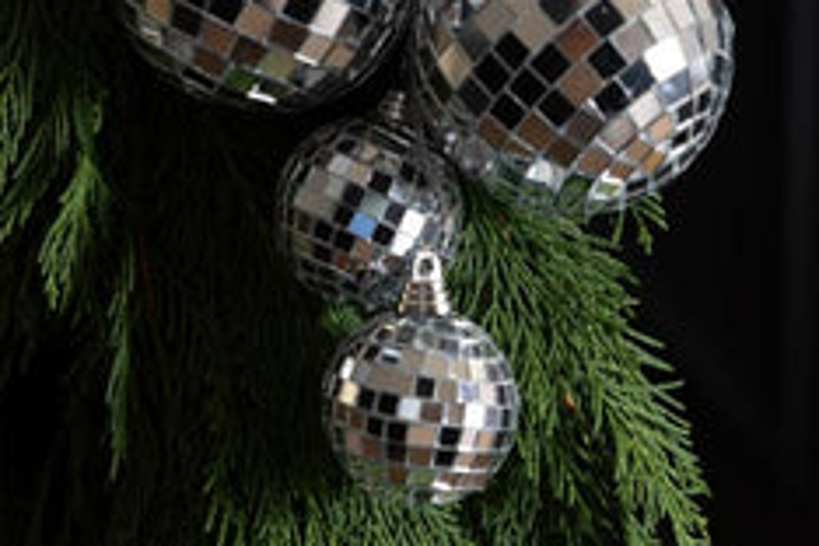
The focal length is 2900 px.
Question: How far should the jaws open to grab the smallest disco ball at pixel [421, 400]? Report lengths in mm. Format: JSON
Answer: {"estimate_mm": 49}

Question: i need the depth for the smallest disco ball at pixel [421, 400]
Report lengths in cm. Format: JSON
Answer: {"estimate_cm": 73.7}

